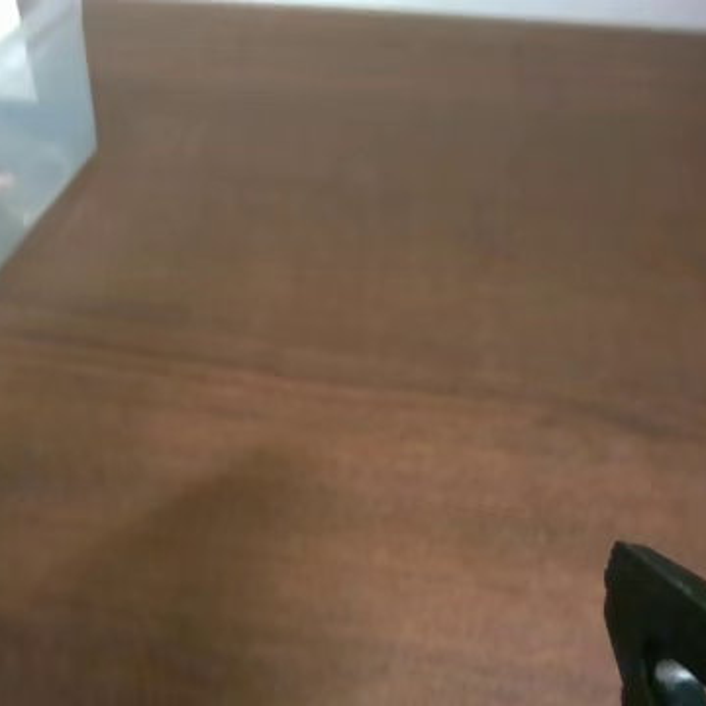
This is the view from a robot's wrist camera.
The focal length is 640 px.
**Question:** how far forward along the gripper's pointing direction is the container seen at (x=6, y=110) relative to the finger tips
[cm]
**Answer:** 23.0 centimeters

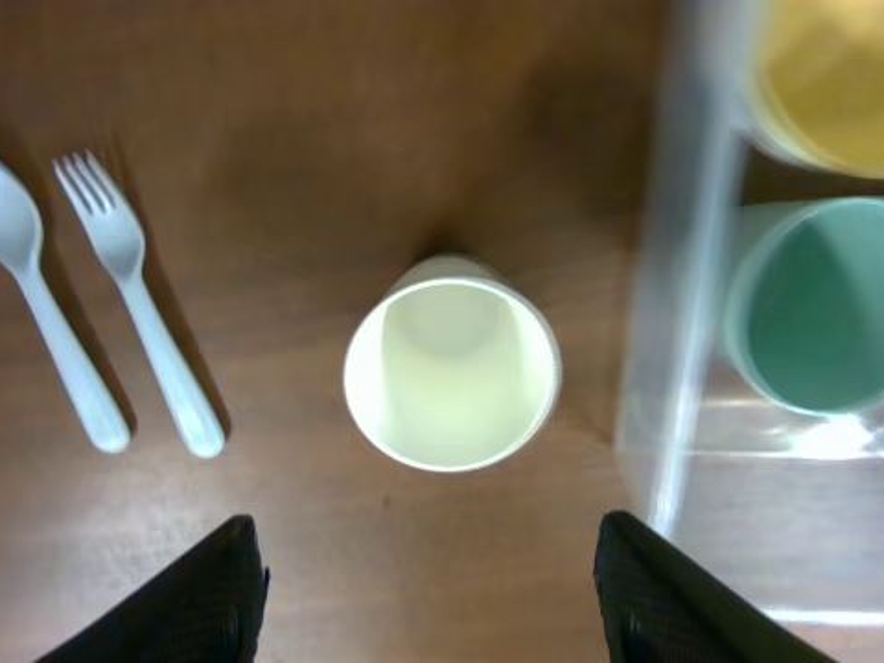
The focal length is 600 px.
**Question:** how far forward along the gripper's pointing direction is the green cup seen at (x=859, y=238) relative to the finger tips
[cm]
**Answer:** 12.0 centimeters

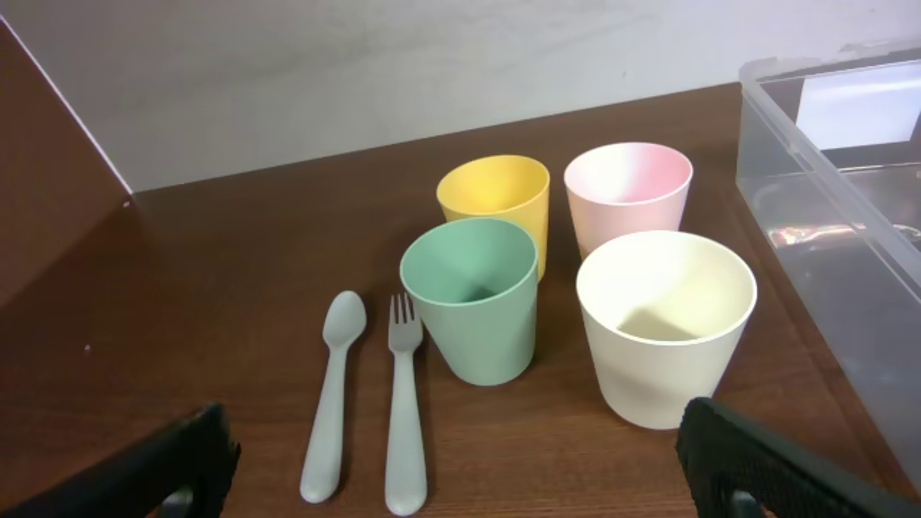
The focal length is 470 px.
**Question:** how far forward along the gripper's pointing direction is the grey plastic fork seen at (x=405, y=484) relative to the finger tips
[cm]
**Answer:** 9.8 centimeters

